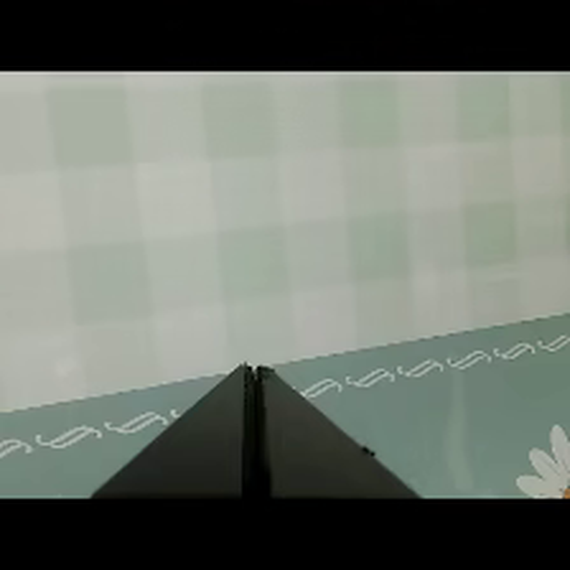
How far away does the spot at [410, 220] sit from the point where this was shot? I'd estimate 363 mm.
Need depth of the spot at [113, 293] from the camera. 317 mm, roughly.
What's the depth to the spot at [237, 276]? I'd say 336 mm.
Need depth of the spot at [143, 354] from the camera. Its depth is about 325 mm.
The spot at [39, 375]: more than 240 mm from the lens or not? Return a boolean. true
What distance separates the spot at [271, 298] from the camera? The camera is 342 mm from the spot at [271, 298].
